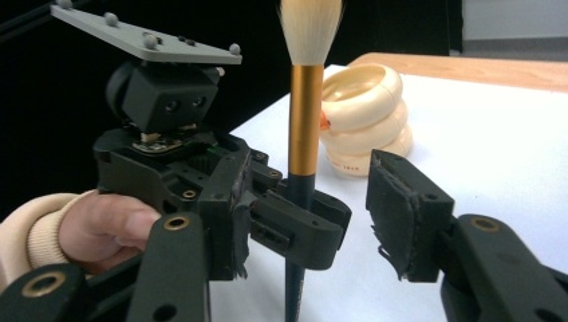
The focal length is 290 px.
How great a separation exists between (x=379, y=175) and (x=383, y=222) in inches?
0.57

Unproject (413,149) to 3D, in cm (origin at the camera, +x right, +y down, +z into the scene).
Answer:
(15.0, -1.3, 33.6)

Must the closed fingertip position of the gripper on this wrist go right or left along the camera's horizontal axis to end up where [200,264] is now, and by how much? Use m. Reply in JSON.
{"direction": "left", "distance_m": 0.025}

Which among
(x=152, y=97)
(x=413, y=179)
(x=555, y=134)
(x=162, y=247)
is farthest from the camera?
(x=555, y=134)

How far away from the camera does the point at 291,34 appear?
0.294ft

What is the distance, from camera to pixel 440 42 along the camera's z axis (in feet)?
3.63

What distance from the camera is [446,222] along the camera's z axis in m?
0.07

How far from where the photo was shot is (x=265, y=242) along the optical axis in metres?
0.13

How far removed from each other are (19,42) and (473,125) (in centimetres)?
100.1

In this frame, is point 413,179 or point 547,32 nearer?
point 413,179

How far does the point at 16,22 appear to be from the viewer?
0.72 meters

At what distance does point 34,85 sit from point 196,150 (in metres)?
0.87

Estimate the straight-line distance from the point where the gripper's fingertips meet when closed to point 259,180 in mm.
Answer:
60

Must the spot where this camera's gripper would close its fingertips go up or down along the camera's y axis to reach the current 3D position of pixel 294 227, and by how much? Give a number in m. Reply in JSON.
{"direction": "down", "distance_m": 0.021}

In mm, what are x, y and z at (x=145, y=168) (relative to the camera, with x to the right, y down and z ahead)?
(-68, 4, 144)

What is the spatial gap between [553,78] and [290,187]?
43.2 centimetres

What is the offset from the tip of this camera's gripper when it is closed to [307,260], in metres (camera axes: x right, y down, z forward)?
(0.001, 0.036, 0.011)

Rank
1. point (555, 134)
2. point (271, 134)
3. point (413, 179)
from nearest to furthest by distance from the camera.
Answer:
point (413, 179)
point (555, 134)
point (271, 134)

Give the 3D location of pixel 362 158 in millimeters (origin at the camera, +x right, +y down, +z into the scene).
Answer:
(85, -2, 315)

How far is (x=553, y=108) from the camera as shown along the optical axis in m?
0.30

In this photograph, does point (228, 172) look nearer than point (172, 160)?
Yes

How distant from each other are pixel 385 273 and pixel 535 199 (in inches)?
5.37

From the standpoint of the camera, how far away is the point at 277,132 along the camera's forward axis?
0.50 meters

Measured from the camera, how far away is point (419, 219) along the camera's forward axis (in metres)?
0.07

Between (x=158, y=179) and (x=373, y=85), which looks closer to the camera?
(x=158, y=179)

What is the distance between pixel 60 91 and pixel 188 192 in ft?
2.94

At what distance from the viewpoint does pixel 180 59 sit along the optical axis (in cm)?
15.7
